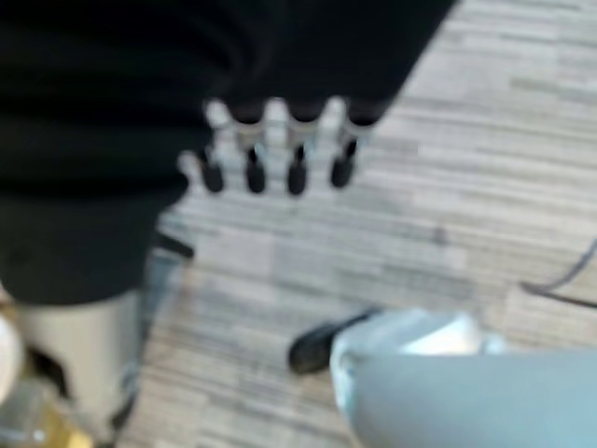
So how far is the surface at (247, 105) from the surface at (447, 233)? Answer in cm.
Around 60.3 cm, point to point.
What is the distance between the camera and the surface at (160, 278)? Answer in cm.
Around 62.9 cm.
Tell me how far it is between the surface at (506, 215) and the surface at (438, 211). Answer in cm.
I get 12.8 cm.
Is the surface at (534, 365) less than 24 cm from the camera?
Yes.
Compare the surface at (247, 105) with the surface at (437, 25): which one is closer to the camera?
That would be the surface at (437, 25).
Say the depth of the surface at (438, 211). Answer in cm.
Roughly 61.2 cm.
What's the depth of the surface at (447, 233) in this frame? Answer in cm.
That's 59.6 cm.
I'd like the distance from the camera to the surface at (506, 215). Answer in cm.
About 59.6 cm.
